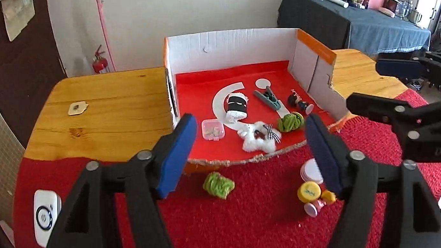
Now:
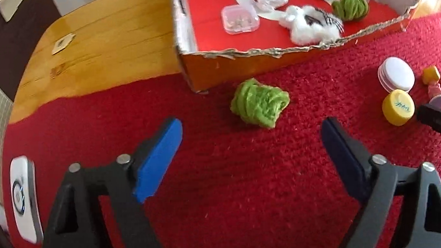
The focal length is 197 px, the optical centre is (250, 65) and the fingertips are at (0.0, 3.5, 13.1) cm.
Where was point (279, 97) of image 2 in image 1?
[228, 184]
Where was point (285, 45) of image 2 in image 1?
[236, 154]
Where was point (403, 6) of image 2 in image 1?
[338, 114]
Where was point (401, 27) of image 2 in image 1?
[335, 129]
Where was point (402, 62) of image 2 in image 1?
[317, 165]
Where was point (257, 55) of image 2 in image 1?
[217, 164]
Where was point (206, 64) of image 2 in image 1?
[191, 165]
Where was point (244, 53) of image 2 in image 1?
[210, 162]
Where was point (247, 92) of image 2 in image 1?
[212, 181]
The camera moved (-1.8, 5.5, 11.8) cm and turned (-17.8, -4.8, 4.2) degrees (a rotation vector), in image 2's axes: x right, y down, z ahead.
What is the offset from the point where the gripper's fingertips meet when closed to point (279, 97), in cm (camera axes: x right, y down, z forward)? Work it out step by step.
Same point in image 1: (228, 184)
Lens distortion: too large to triangulate
Depth ≈ 12.3 cm
Right of the camera = (x - centre x) · depth / focal length = (279 - 250) · 12.3 / 197 = 1.8 cm
Down from the camera = (y - centre y) · depth / focal length = (97 - 65) · 12.3 / 197 = 2.0 cm
From the fingertips = (right, down, depth) - fingertips = (1.8, 2.0, 12.3) - (0.0, 3.5, 13.1) = (1.8, -1.5, -0.8) cm
Is that point where the fingertips would close? maybe
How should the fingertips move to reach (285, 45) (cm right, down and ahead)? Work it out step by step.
Same point in image 1: (236, 154)
Lens distortion: too large to triangulate
Depth ≈ 17.3 cm
Right of the camera = (x - centre x) · depth / focal length = (285 - 250) · 17.3 / 197 = 3.1 cm
Down from the camera = (y - centre y) · depth / focal length = (45 - 65) · 17.3 / 197 = -1.8 cm
From the fingertips = (right, down, depth) - fingertips = (3.1, -1.8, 17.3) - (0.0, 3.5, 13.1) = (3.1, -5.3, 4.2) cm
Is that point where the fingertips would close? no
